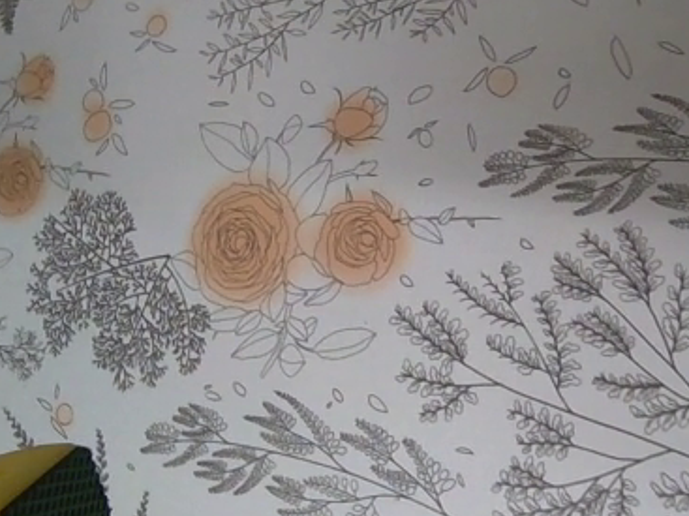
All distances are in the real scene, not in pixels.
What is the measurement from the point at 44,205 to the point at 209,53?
0.283ft

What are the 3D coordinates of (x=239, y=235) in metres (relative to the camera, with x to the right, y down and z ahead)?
(-0.034, -0.008, 0.247)

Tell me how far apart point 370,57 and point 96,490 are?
163 millimetres

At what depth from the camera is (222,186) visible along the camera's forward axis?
0.251 m

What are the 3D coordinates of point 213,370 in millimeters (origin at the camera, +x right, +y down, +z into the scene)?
(-41, 36, 248)

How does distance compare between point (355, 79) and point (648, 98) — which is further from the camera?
point (355, 79)

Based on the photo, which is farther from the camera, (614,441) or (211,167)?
(211,167)

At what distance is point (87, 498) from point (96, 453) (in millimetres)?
178

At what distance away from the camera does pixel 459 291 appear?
212 millimetres

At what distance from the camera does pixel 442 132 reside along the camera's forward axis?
21.7 cm

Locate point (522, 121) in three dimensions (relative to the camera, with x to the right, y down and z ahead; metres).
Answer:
(0.051, -0.040, 0.206)

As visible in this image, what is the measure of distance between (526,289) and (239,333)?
0.311 ft

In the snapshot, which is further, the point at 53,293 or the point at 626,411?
the point at 53,293

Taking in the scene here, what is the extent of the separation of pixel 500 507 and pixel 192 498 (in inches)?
3.98

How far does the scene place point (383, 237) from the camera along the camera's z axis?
0.223 meters

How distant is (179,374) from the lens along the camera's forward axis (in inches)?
9.99

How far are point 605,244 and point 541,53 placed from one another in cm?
5.9

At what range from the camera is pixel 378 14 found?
229mm

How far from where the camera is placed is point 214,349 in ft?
0.814

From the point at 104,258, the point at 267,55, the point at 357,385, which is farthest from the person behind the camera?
the point at 104,258

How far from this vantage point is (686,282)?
18.3 centimetres

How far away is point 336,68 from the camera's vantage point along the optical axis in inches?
9.23

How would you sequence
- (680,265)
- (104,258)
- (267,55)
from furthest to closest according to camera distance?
(104,258) → (267,55) → (680,265)
